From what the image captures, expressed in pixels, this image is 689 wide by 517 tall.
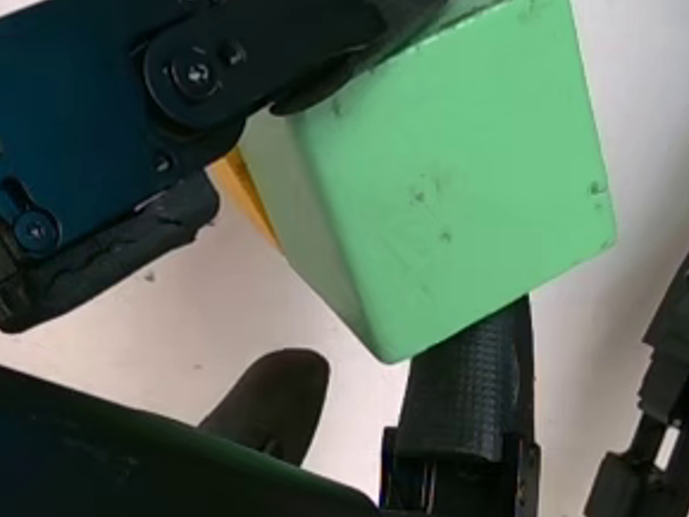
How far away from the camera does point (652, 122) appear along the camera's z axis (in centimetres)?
34.6

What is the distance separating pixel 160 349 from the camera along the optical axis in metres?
0.30

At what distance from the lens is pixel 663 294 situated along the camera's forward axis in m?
0.38

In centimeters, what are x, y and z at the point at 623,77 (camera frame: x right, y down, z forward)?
(9.7, -6.3, 33.3)

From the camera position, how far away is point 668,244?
0.37m

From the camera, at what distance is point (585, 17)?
318 mm

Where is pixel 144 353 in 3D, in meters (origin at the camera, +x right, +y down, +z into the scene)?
(-0.065, 0.031, 0.302)

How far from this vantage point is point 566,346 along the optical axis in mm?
372

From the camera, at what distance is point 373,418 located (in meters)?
0.35

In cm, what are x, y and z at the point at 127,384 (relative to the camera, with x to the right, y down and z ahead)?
(-7.1, 4.1, 30.4)

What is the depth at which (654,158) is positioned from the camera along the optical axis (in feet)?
1.16

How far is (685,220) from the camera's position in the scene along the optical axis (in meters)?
0.37
